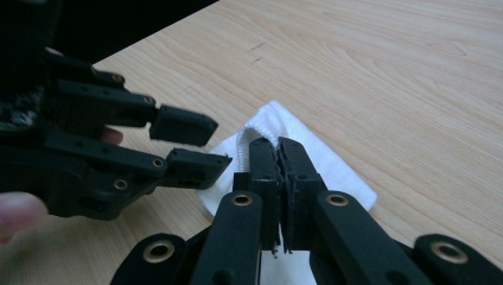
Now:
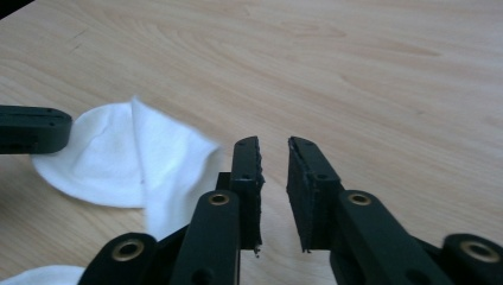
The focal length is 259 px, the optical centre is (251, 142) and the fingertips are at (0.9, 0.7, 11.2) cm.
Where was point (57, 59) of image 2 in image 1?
[239, 70]
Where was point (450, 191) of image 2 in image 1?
out of view
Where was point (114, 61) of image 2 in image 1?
[304, 82]
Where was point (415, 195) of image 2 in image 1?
out of view
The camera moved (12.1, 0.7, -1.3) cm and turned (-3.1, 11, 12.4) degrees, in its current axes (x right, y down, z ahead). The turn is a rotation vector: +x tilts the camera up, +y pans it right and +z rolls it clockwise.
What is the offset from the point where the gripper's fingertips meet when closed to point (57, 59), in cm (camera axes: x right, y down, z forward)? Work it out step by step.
Match in image 1: (239, 70)
Lens distortion: small
Corrected for the turn = (239, 70) rotated by (3.1, -11, -12.4) degrees = (170, 62)
Shift in x = 170 − 57 = 113 px
Pixels from centre = 170 − 251 = -81 px
Depth = (focal length × move right − pixels from centre × move ahead) ÷ shift = (259 × 12.1 − (-81) × (-1.3)) ÷ 113 = (3133.9 − 105.3) ÷ 113 = 3028.6 ÷ 113 = 26.8 cm
Right of the camera ≈ -20.3 cm
Down from the camera ≈ -8.6 cm
Offset = (right, down, depth) − fingertips = (-20.3, -8.6, 26.8) − (0.9, 0.7, 11.2) = (-21.2, -9.3, 15.6) cm
Between the fingers? no
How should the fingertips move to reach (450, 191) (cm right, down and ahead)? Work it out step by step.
Match in image 1: out of view, so can't triangulate
Estimated depth ≈ 13.4 cm
Right of the camera = (x − centre x) × depth ÷ focal length = (450 − 251) × 13.4 ÷ 259 = 10.3 cm
Down from the camera = (y − centre y) × depth ÷ focal length = (191 − 142) × 13.4 ÷ 259 = 2.5 cm
Offset = (right, down, depth) − fingertips = (10.3, 2.5, 13.4) − (0.9, 0.7, 11.2) = (9.4, 1.8, 2.2) cm
Between the fingers? no
